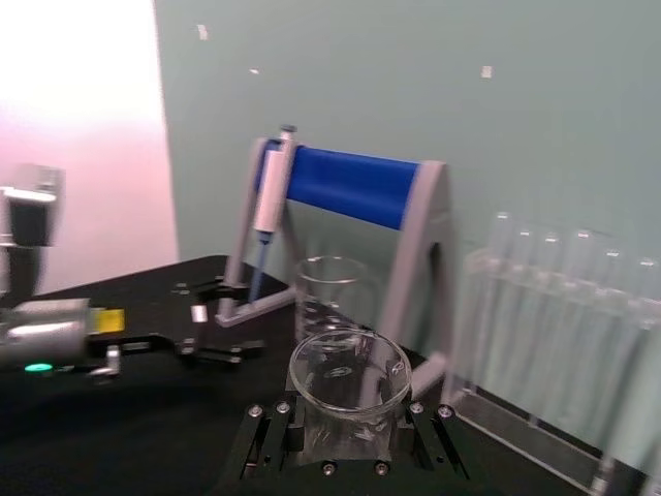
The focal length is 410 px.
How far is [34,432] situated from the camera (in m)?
0.406

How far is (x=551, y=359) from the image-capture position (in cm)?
42.1

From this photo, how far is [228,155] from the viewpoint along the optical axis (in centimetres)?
81.9

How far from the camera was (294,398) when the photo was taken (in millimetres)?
144

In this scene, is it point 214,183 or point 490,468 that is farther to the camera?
point 214,183

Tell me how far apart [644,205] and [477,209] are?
15.2cm

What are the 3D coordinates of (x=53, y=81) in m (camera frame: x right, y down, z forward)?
(-0.563, -0.343, 0.825)

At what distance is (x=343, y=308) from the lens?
0.517m

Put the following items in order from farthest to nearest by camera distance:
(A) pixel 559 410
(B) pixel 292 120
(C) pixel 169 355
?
(B) pixel 292 120
(C) pixel 169 355
(A) pixel 559 410

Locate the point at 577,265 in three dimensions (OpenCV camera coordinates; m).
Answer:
(0.210, 0.014, 0.340)

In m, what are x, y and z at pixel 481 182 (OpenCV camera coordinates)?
(0.168, -0.072, 0.444)

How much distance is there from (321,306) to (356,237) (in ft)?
0.467

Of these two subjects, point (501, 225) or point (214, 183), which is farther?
point (214, 183)

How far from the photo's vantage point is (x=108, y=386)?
47.4 centimetres

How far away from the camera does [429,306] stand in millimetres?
531

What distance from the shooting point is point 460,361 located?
0.436m

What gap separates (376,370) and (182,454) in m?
0.312

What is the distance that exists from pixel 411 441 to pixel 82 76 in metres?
0.998

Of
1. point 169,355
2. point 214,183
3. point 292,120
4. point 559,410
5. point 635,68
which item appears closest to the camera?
point 635,68

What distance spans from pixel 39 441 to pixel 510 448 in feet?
1.524

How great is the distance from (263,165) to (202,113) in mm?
407

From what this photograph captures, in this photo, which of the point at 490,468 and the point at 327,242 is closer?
the point at 490,468

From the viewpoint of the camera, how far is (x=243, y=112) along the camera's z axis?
2.459 ft
